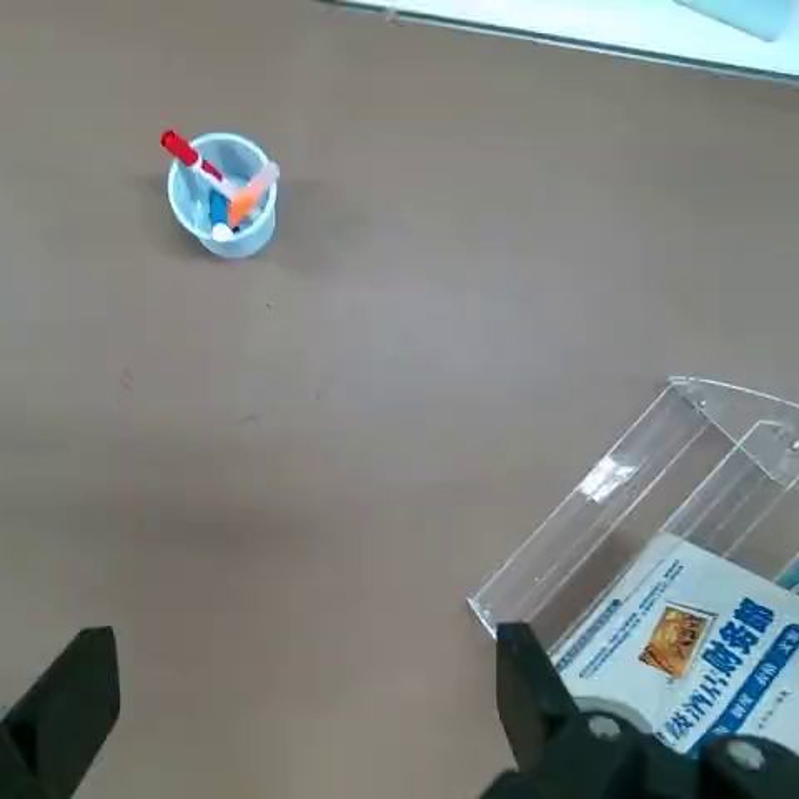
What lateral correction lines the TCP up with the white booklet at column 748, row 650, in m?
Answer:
right 0.293 meters
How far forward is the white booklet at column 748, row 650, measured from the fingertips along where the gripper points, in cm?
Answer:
28.6 centimeters
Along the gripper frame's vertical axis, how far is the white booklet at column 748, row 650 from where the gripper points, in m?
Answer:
down 0.157 meters
